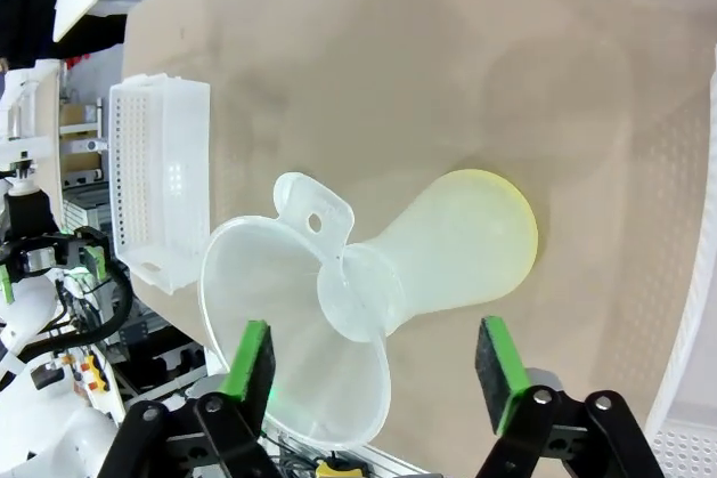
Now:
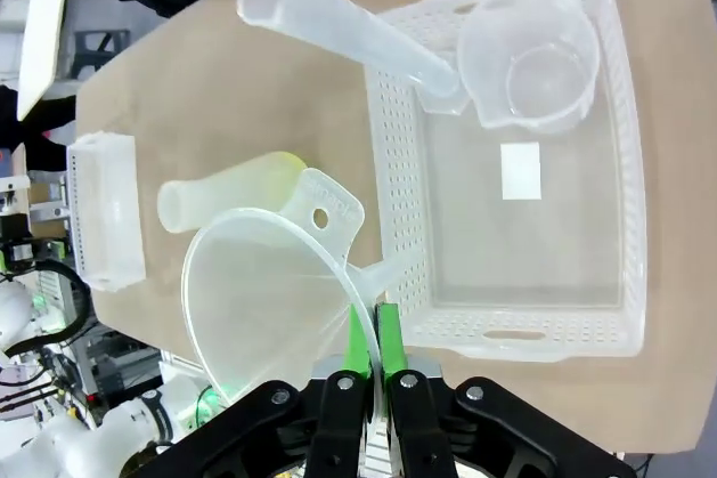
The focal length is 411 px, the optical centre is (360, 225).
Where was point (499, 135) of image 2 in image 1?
out of view
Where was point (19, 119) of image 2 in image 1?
[56, 39]
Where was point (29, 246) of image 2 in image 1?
[50, 251]
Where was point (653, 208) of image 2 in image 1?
out of view
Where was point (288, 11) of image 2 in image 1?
out of view
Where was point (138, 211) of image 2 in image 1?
[206, 186]
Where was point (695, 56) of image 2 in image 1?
out of view
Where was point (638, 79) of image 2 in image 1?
out of view
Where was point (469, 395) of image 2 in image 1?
on the gripper
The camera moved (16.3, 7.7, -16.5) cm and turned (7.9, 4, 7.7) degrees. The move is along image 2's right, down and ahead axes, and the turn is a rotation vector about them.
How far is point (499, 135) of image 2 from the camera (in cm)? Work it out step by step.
Same point in image 1: out of view, so can't triangulate
Estimated depth ≈ 36.0 cm
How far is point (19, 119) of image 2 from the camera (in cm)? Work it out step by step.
Same point in image 1: (56, 39)
Lens distortion: too large to triangulate
Estimated depth ≈ 121.9 cm
